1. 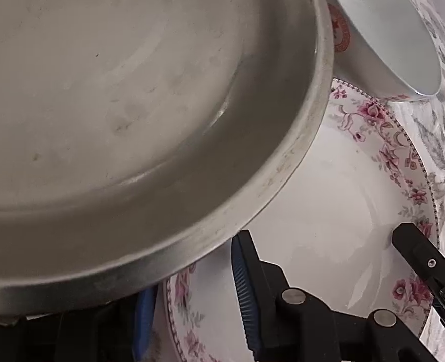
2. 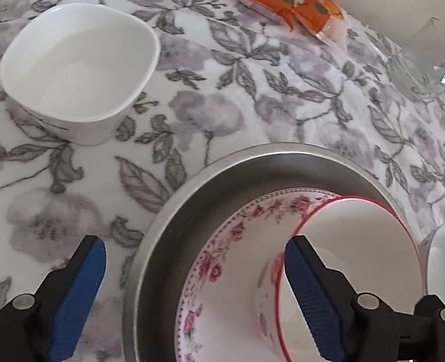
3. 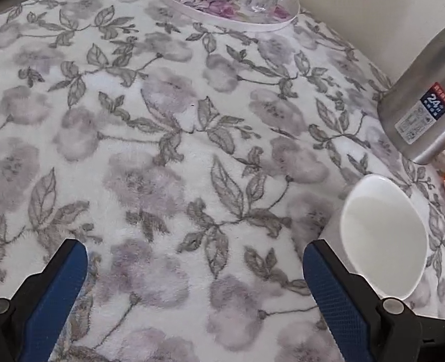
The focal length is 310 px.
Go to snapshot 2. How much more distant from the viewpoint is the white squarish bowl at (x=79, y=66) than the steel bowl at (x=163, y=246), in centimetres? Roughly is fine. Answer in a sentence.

The white squarish bowl at (x=79, y=66) is more remote from the camera than the steel bowl at (x=163, y=246) by 8 cm.

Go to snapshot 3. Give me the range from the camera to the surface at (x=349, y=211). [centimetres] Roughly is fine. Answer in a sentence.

The surface at (x=349, y=211) has a depth from the camera of 32 cm.

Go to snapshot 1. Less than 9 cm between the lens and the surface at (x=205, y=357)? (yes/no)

No.

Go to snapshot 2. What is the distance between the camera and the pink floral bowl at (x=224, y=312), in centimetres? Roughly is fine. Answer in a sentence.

Seen from the camera, the pink floral bowl at (x=224, y=312) lies at a depth of 19 cm.

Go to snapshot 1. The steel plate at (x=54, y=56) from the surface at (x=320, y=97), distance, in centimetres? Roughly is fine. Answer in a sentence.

A string stretched from the steel plate at (x=54, y=56) to the surface at (x=320, y=97) would measure 10 cm.

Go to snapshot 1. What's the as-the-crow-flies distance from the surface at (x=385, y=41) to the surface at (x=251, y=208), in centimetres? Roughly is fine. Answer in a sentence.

The surface at (x=251, y=208) lies at a distance from the surface at (x=385, y=41) of about 19 cm.

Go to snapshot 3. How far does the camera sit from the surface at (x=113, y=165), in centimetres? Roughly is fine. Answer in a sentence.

The distance from the camera to the surface at (x=113, y=165) is 27 cm.

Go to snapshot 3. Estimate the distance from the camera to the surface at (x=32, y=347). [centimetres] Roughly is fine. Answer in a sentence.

The camera is separated from the surface at (x=32, y=347) by 6 cm.

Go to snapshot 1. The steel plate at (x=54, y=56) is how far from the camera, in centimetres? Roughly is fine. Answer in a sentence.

Seen from the camera, the steel plate at (x=54, y=56) lies at a depth of 10 cm.

